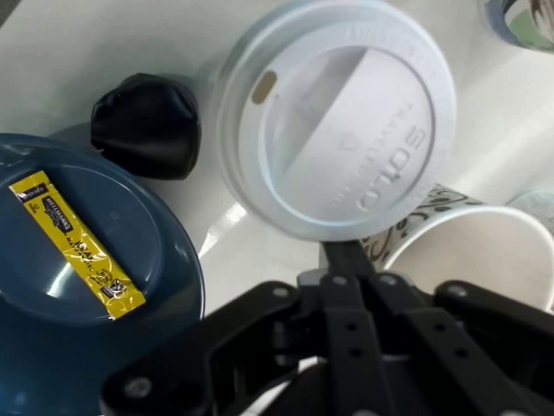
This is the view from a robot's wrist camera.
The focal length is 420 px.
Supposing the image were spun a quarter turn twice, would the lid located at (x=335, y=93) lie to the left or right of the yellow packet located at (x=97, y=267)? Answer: left
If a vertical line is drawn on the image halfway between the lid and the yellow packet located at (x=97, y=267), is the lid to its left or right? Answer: right
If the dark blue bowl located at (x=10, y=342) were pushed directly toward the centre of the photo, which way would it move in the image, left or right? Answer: right
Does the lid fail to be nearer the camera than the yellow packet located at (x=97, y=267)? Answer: no
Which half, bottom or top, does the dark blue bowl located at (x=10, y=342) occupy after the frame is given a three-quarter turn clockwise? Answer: bottom
